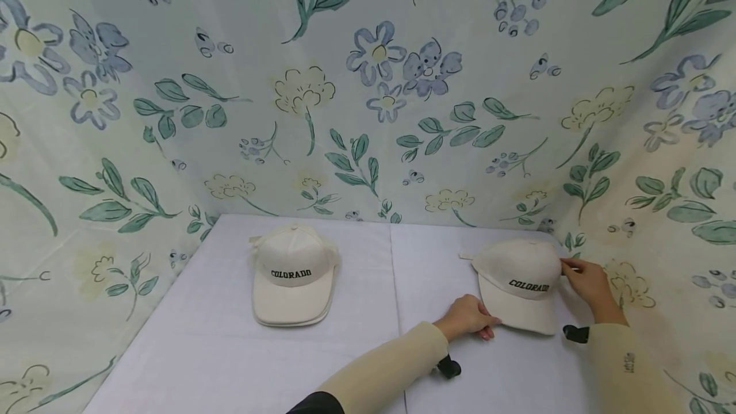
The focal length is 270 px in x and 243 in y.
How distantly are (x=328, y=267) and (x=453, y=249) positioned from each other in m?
0.360

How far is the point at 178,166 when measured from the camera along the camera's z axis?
65.4cm

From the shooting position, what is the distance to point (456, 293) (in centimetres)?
64.0

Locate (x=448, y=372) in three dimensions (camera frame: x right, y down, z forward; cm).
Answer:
(15.4, 33.1, 48.4)

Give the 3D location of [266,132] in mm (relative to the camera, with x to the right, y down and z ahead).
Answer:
(-213, -183, 595)

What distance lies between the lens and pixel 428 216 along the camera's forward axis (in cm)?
79.3

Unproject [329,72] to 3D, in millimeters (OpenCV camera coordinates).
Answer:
(-62, -280, 509)

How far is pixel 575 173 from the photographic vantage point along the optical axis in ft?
2.251

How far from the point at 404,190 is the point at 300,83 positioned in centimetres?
37.7

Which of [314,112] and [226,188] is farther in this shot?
[226,188]

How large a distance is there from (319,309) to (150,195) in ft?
1.411

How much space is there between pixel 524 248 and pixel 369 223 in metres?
0.402

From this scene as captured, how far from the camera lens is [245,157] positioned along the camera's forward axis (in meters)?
0.643

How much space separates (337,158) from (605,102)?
0.565 meters

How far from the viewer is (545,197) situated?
2.394ft

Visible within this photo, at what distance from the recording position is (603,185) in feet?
2.198

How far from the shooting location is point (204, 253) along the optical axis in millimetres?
685

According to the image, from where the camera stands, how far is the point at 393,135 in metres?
0.604

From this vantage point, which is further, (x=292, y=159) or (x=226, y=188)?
(x=226, y=188)

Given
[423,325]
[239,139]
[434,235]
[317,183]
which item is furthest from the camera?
[434,235]

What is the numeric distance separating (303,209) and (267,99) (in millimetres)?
346

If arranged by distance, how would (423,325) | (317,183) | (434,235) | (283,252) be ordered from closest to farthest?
(423,325) → (283,252) → (317,183) → (434,235)

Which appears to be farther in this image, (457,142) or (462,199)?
(462,199)
